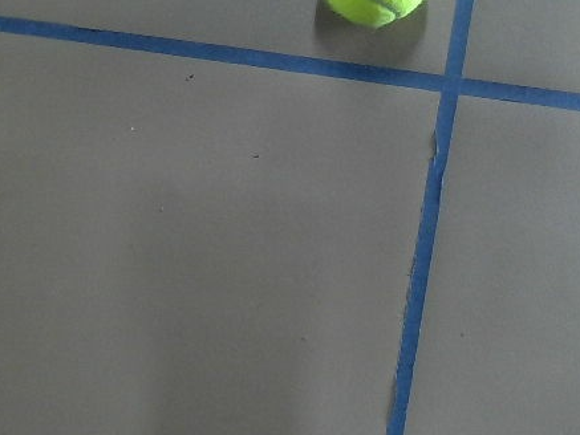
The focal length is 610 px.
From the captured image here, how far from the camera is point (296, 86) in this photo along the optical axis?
1.244 ft

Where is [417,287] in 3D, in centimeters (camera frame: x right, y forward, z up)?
(7.7, 36.5, -4.2)

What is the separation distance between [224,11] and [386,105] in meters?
0.117

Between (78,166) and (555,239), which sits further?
(78,166)

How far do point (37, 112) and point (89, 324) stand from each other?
139 mm

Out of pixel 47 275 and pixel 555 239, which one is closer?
pixel 555 239

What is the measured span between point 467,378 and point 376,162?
0.140m

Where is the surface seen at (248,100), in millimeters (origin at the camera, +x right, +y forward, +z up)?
(-25, 382, 73)

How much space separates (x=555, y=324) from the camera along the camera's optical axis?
35.5 cm

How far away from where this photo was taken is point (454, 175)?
365mm

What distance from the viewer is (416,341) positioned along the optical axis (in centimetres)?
36.4

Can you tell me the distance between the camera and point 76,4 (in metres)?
0.398

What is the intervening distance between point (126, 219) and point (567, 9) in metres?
0.296

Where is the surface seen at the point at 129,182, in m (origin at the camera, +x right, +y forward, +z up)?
(-0.100, 0.389, 0.022)

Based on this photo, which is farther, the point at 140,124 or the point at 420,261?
the point at 140,124

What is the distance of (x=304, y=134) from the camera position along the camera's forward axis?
37.7 centimetres

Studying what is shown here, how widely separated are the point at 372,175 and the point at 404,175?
0.019 meters

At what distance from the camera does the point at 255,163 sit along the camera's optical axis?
0.380m

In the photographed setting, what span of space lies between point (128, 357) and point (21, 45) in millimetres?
210

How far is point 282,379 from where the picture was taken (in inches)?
14.64

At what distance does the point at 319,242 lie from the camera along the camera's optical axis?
37.3cm
